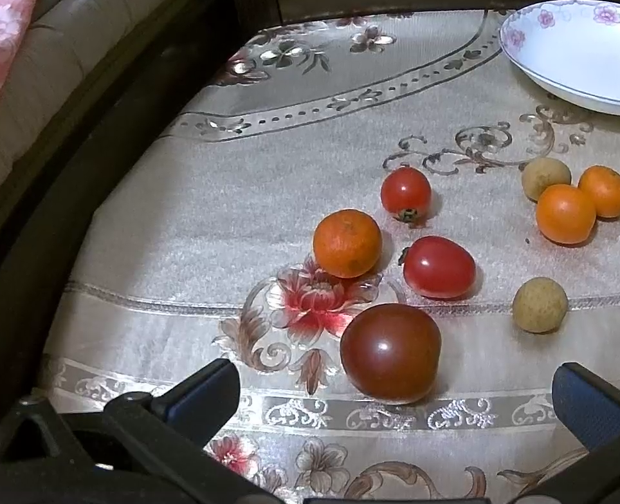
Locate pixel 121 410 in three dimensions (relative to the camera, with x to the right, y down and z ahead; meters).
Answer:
(-0.040, 0.032, 0.091)

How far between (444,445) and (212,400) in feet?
0.345

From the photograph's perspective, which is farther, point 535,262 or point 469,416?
point 535,262

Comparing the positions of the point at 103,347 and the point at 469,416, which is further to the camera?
the point at 103,347

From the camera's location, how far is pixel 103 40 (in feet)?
0.952

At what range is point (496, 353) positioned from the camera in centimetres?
19.9

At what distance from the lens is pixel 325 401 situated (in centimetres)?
20.3

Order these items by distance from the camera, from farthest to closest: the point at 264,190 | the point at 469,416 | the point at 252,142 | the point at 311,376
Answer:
the point at 252,142
the point at 264,190
the point at 311,376
the point at 469,416

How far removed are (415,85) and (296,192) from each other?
5.48 inches

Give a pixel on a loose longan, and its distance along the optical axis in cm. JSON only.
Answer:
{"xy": [540, 304], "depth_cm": 19.1}

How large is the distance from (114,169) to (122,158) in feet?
0.043

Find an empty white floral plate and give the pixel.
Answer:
[617,91]

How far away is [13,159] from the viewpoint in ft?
0.742

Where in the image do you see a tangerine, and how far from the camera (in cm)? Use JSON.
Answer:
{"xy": [347, 243], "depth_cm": 22.8}

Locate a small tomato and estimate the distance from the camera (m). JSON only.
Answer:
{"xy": [405, 192], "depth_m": 0.247}

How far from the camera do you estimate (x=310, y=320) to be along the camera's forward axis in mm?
231

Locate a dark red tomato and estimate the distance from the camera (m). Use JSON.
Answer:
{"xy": [390, 353], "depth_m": 0.175}

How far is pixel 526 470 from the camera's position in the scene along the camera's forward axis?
162 millimetres

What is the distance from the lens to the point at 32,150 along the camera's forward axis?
0.245 m

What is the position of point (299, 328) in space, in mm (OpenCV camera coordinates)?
(-6, 37, 230)

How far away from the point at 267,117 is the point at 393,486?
0.273 m

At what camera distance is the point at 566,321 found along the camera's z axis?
0.200m
